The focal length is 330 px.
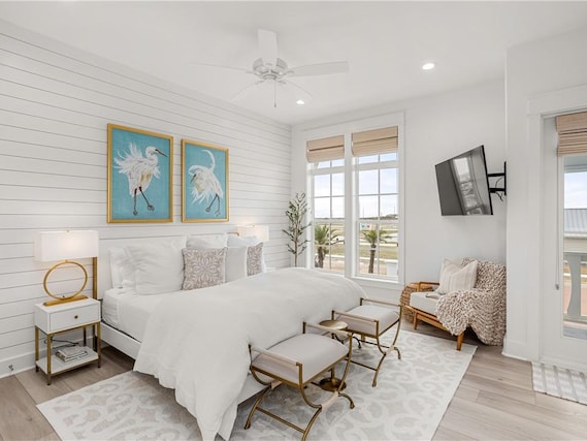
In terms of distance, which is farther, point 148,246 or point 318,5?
point 148,246

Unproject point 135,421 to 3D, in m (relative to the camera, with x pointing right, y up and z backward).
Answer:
(-1.03, -1.31, -2.13)

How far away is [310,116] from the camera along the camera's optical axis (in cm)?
525

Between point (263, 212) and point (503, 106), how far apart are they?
3.49 metres

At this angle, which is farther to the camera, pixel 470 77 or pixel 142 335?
pixel 470 77

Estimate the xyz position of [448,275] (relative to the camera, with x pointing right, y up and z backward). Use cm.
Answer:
(180, -64, -379)

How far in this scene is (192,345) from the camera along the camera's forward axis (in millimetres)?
2118

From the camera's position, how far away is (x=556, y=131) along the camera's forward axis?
2.94m

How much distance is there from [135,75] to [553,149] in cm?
426

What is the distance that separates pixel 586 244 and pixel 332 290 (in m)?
2.25

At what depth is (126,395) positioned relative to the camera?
2.45 metres

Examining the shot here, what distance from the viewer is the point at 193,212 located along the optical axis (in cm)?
419

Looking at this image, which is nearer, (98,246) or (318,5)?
(318,5)

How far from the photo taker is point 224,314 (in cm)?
219

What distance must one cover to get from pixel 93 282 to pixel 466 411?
3419mm

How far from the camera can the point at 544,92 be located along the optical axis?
9.60 feet

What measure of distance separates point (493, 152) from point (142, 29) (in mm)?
3954

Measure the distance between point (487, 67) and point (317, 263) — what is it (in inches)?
144

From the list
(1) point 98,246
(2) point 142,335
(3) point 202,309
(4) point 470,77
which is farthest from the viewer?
(4) point 470,77

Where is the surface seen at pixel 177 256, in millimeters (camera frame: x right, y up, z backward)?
(-1159, -363, -3283)

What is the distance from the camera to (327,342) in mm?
2291

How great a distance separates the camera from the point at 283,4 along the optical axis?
246cm

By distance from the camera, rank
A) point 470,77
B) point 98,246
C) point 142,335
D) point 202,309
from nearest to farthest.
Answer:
point 202,309, point 142,335, point 98,246, point 470,77
